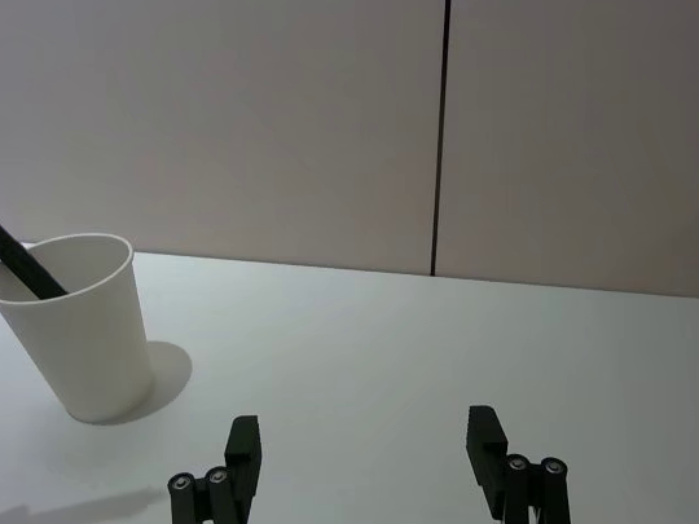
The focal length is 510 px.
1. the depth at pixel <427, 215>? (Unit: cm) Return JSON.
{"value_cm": 48.2}
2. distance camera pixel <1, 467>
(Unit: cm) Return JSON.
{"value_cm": 33.1}
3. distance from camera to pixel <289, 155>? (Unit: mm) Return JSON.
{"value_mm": 477}
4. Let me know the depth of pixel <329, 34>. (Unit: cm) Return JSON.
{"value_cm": 41.4}
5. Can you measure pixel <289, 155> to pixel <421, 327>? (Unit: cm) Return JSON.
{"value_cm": 19.9}
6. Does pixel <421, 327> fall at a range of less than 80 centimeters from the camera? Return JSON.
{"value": true}
